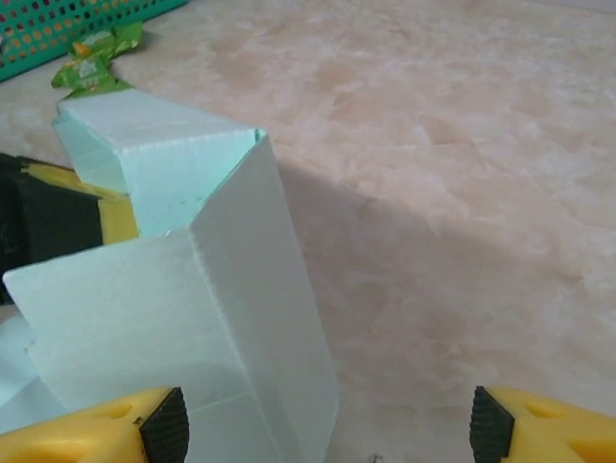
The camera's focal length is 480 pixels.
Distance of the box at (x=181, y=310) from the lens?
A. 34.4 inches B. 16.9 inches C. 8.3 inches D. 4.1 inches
D
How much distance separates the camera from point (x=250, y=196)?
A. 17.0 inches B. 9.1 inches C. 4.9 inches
C
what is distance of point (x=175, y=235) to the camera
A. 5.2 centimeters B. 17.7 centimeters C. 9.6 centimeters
C
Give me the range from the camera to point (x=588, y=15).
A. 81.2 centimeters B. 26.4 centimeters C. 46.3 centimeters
C
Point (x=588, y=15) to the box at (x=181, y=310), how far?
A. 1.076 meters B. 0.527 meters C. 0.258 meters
B
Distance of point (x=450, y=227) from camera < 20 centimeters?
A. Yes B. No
B
